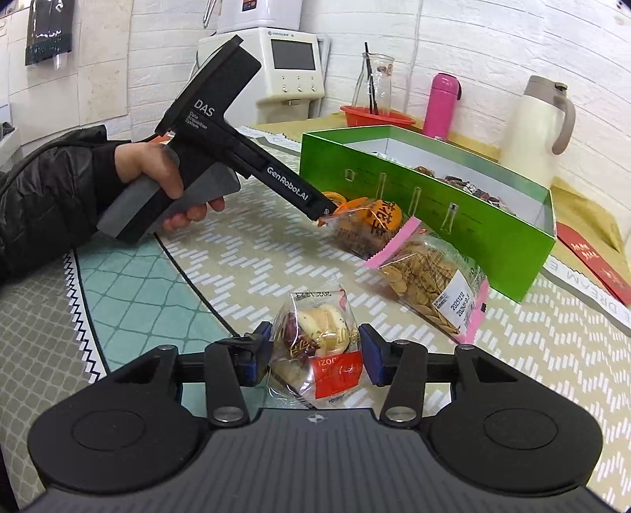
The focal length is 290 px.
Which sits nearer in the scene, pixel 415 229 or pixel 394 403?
pixel 394 403

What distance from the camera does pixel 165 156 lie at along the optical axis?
0.635 feet

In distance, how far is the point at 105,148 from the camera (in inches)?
7.23

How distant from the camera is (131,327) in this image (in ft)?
0.528

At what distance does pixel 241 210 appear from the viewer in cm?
29.4

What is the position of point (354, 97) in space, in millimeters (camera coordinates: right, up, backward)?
(91, 384, -635)

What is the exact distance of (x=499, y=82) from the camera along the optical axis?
19.52 inches

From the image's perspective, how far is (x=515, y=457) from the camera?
3.6 centimetres

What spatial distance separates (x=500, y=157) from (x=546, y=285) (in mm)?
386

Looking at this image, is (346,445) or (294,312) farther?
(294,312)

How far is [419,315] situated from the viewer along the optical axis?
0.200 meters

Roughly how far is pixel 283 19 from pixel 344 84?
285 mm

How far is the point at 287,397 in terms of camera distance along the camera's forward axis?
12.0 centimetres

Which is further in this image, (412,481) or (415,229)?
(415,229)

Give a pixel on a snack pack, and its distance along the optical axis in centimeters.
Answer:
[316,355], 11.6 centimeters

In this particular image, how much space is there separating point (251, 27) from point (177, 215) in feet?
2.552

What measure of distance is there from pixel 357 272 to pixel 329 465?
0.195 meters

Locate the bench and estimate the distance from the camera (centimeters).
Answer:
(532, 355), 17.0 centimeters

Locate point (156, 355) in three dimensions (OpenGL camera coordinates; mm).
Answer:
(-50, -31, -78)
